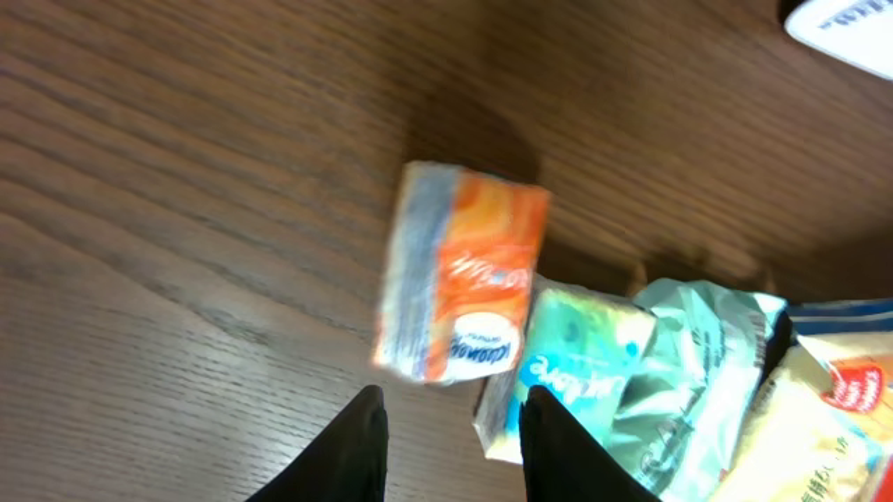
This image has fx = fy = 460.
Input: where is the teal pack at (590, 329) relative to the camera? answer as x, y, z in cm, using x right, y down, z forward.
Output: [5.2, 2.9, 16.9]
